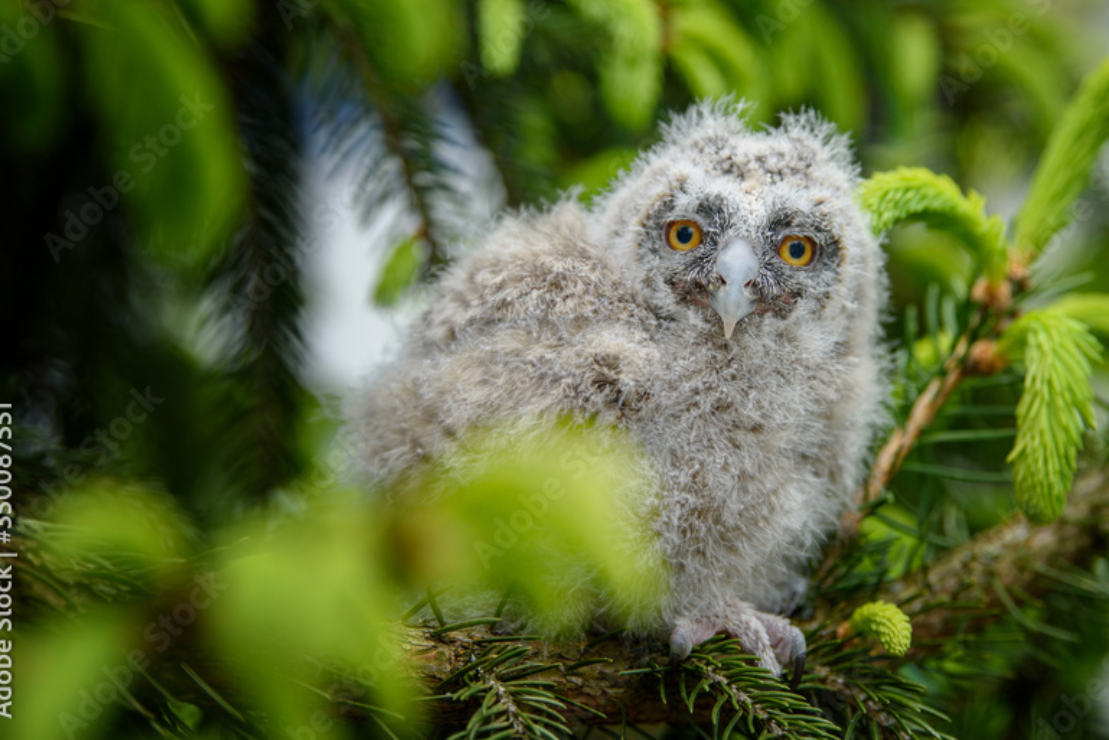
As far as I can tell, the fluffy owlet is 13 in from the camera.
From the lens, point (480,309) is about 13 in away.
Point (74,553) sits 10 in from the camera.
The camera sees point (811,443) at a depth of 13 in.
The direct distance between the fluffy owlet located at (679,355) and point (286,282) works out to 7 in.
